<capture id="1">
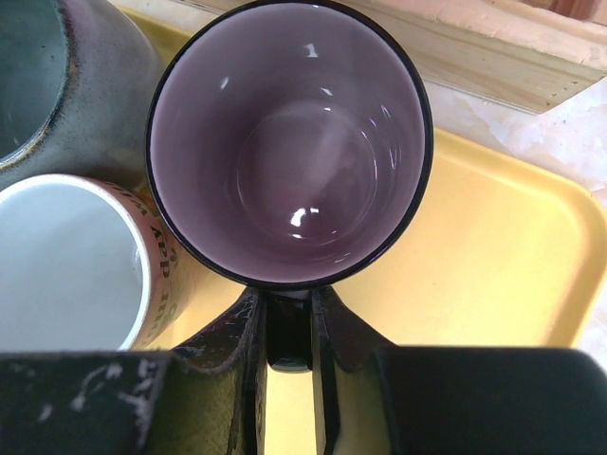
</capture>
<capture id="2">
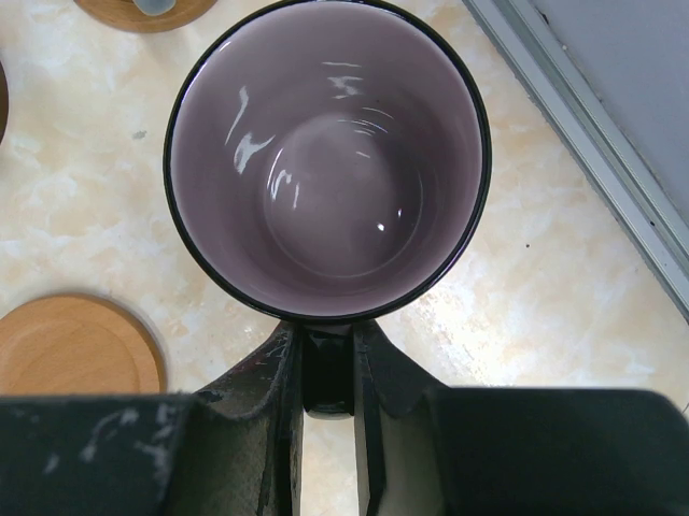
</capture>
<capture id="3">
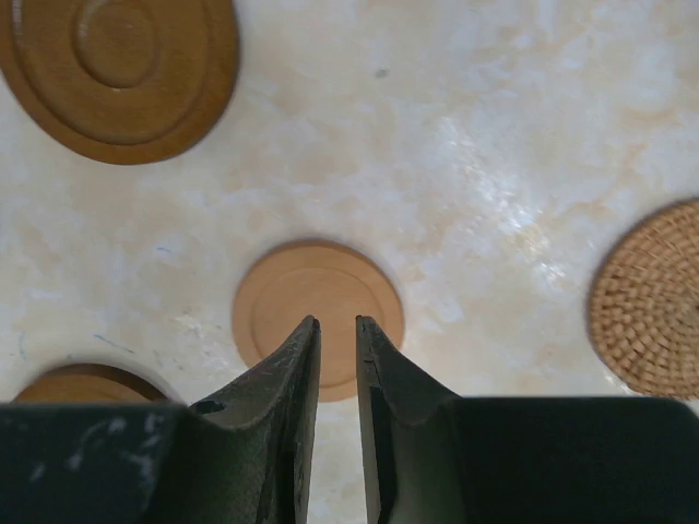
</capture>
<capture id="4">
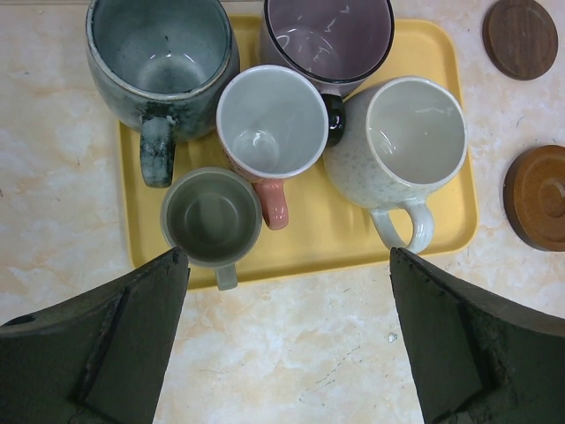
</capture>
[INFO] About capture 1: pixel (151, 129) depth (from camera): 116 mm
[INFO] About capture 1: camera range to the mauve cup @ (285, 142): 156 mm
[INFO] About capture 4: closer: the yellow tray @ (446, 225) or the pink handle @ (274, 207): The pink handle
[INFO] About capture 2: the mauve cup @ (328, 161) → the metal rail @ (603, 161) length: 151 mm
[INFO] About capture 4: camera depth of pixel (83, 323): 78 mm
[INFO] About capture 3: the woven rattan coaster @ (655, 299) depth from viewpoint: 211 mm
